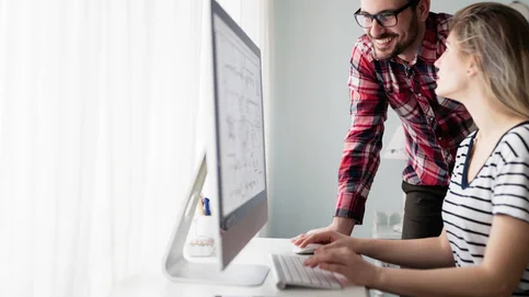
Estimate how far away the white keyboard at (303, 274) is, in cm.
106.2
